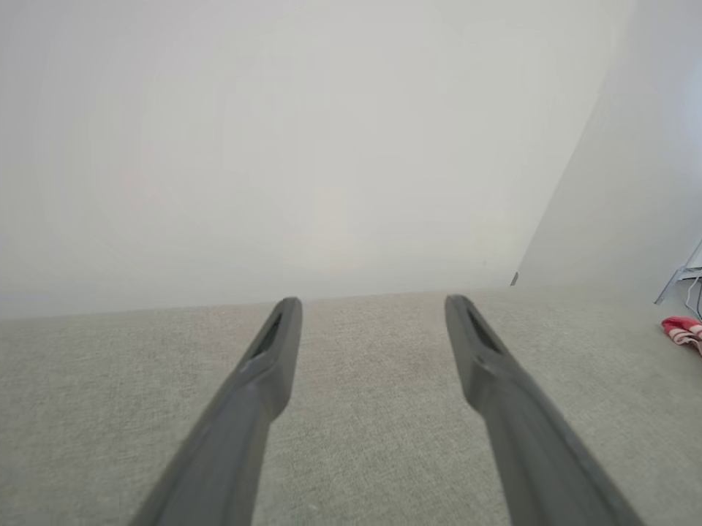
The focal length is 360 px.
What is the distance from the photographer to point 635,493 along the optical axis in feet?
0.67

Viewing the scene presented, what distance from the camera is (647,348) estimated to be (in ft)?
1.19

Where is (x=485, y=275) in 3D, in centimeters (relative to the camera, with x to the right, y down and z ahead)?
(25.2, 2.1, 66.7)

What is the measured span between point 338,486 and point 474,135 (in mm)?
469

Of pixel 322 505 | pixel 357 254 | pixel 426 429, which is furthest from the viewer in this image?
pixel 357 254

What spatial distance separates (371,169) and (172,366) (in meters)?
0.32

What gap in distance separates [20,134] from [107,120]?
69 millimetres

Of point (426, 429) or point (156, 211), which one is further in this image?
point (156, 211)

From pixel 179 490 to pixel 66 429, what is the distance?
0.20 metres

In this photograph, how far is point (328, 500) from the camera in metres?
0.18

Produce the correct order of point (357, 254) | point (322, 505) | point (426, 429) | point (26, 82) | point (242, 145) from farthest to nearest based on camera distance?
1. point (357, 254)
2. point (242, 145)
3. point (26, 82)
4. point (426, 429)
5. point (322, 505)

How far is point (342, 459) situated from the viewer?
7.92 inches

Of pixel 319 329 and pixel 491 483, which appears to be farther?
pixel 319 329

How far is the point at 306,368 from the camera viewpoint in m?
0.26

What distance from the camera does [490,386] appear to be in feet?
0.25

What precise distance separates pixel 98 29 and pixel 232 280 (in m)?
0.28

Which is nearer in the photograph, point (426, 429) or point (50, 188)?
point (426, 429)

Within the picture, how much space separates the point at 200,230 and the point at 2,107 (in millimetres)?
192

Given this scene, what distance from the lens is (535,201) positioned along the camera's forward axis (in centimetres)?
62.4

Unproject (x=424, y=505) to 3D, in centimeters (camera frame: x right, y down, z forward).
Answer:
(3.7, 12.3, 18.4)

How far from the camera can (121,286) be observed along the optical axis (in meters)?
0.41

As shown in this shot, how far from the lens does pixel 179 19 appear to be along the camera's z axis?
1.014 feet

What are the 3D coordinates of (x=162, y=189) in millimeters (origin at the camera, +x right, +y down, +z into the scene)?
(-195, -77, 382)
